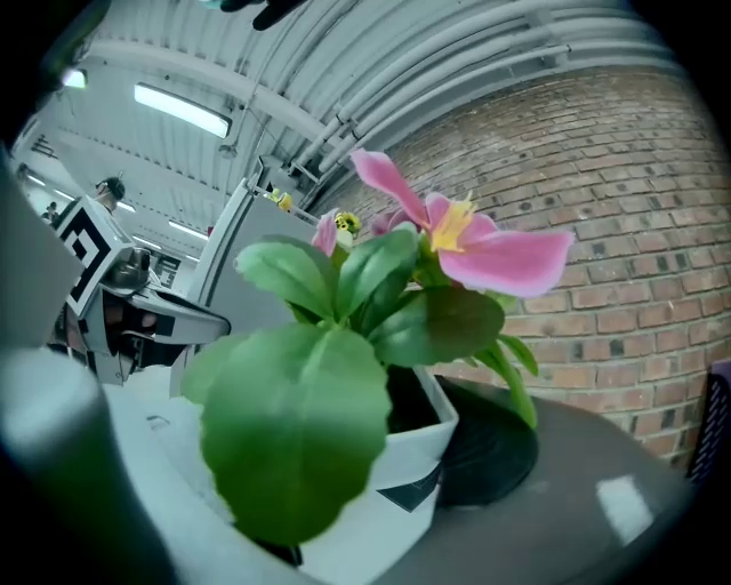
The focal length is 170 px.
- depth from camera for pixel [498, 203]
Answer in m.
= 0.45
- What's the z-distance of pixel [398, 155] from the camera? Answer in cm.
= 99
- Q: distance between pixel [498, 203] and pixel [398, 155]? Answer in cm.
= 86
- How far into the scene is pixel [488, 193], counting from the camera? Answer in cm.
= 49
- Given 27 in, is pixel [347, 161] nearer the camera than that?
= no
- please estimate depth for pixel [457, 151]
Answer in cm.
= 63
